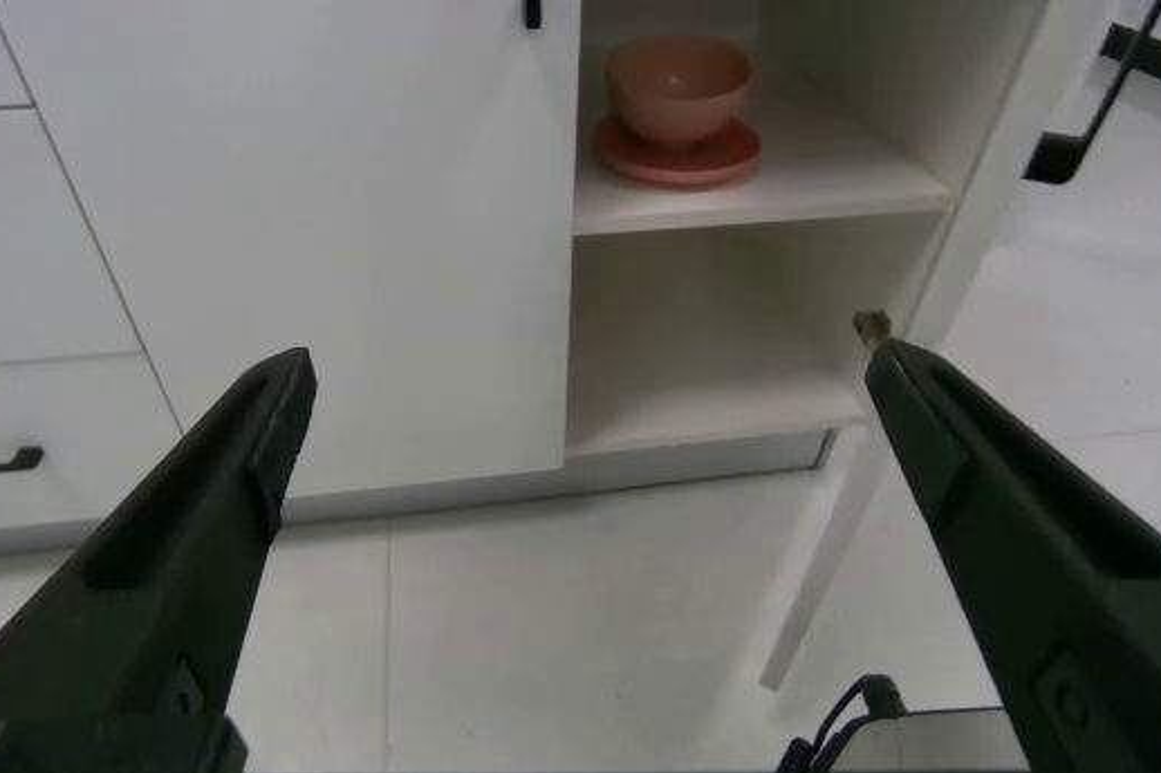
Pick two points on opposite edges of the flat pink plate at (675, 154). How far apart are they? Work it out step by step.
True size ≈ 15.7 cm
Opposite edges: (599, 154), (758, 154)
Apparent size = 758 - 599 = 159 px
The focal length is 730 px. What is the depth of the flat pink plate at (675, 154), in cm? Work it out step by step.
Distance = focal length × true size / apparent size = 730 × 15.7 / 159 = 72.1 cm
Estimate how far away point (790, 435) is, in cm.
93.0
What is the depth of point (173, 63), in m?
0.513
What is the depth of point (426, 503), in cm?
90.2
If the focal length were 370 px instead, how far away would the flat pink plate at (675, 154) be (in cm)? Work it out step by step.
Distance = focal length × true size / apparent size = 370 × 15.7 / 159 = 36.5 cm
